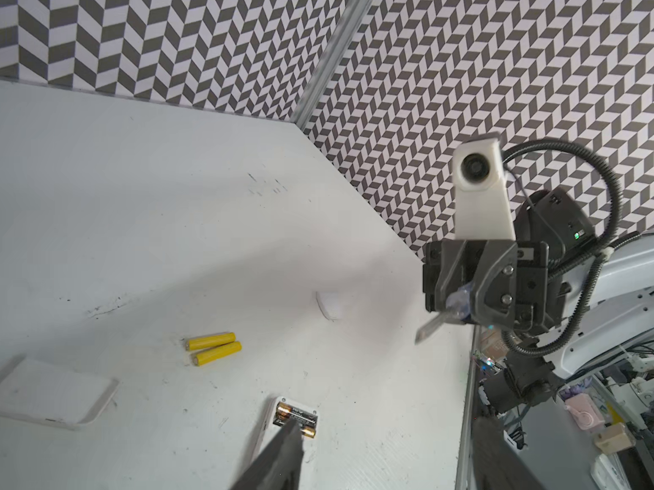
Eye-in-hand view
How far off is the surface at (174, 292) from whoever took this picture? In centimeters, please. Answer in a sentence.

The surface at (174, 292) is at a depth of 33.4 centimeters.

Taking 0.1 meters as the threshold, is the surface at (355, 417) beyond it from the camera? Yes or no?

Yes.

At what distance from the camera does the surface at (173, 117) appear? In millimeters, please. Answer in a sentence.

In this image, the depth of the surface at (173, 117) is roughly 544 millimeters.

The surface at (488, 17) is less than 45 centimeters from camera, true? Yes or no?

No.

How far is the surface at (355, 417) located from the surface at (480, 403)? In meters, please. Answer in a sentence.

Going straight from the surface at (355, 417) to the surface at (480, 403) covers 0.291 meters.

